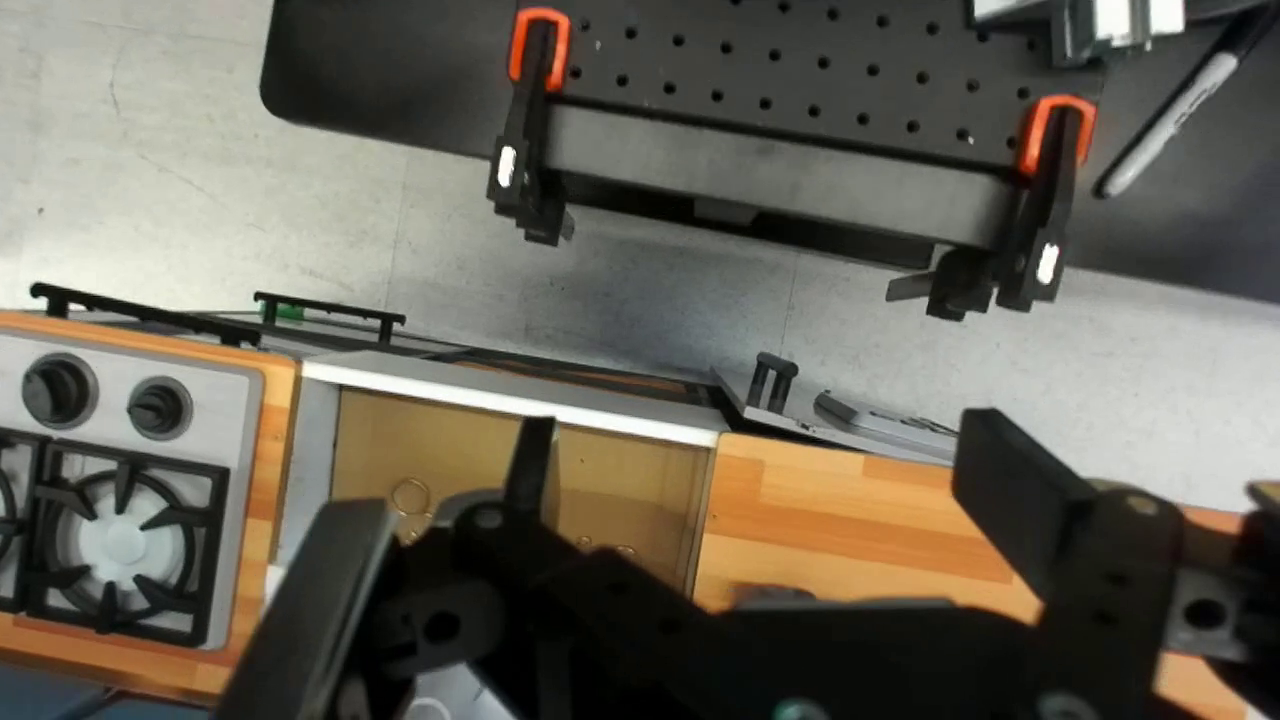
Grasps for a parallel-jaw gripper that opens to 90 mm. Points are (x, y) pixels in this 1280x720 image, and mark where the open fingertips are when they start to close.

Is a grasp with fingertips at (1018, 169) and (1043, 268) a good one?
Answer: No

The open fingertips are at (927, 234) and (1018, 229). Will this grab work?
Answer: No

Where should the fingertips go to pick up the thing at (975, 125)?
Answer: [[970, 221], [1101, 192]]

